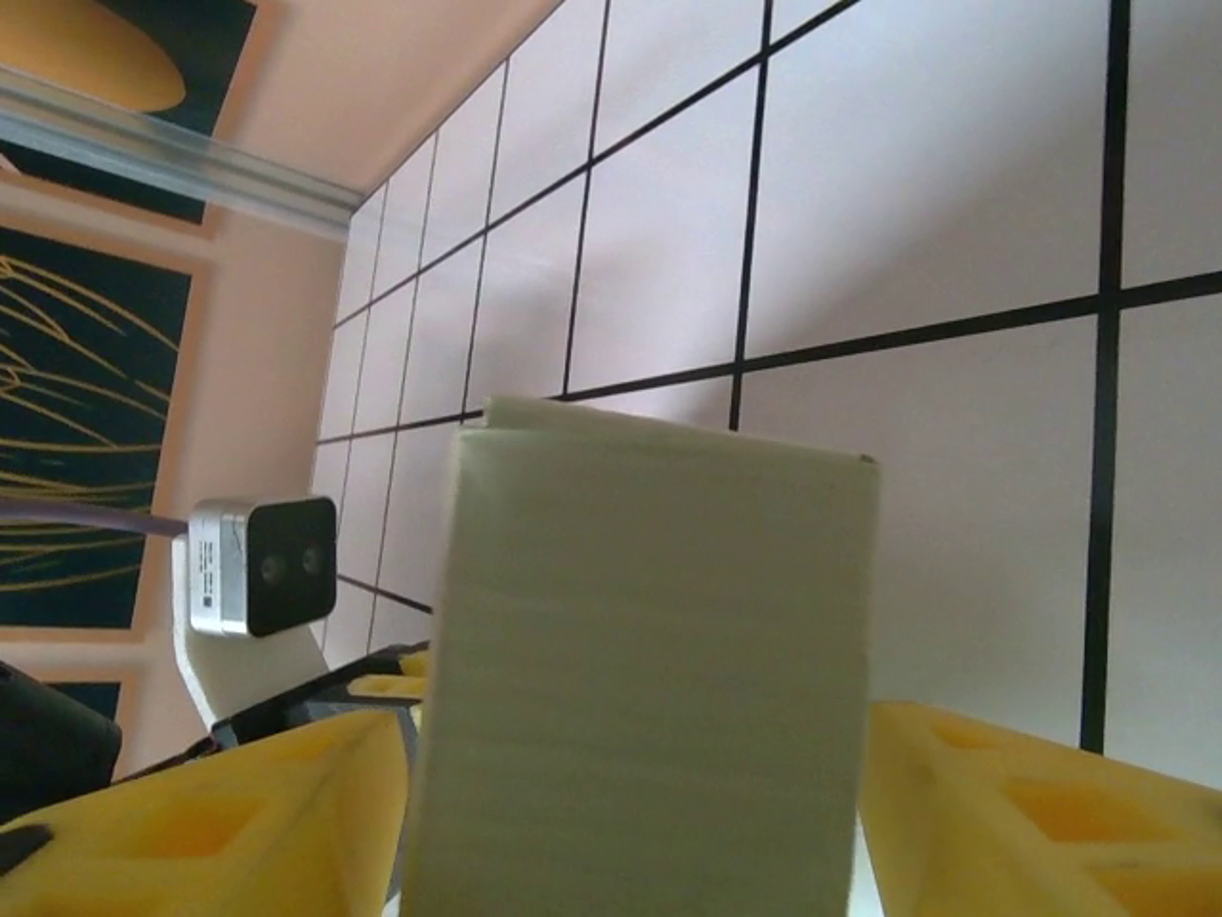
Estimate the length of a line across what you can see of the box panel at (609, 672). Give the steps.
Real size ≈ 4.0 cm
Edges: (433, 654), (868, 700)
Apparent size = √((868 - 433)² + (700 - 654)²) = 437 px
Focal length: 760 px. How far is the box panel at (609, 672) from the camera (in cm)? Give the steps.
Depth = focal length · real size / apparent size = 760 · 4.0 / 437 = 7.0 cm
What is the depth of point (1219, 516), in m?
0.124
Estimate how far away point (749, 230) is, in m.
0.229
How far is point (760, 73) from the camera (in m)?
0.235
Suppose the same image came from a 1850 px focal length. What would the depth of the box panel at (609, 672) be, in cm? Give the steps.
Depth = focal length · real size / apparent size = 1850 · 4.0 / 437 = 16.9 cm
